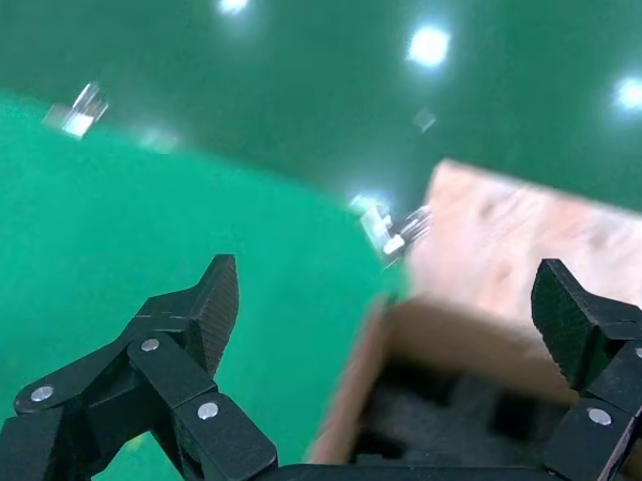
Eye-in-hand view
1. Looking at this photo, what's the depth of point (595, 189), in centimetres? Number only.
54.5
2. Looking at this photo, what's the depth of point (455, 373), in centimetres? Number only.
47.0
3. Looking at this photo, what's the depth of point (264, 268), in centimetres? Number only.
56.7
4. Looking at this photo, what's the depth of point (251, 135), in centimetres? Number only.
65.4
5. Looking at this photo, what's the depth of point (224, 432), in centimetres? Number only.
7.8
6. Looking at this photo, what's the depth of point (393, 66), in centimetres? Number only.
65.1
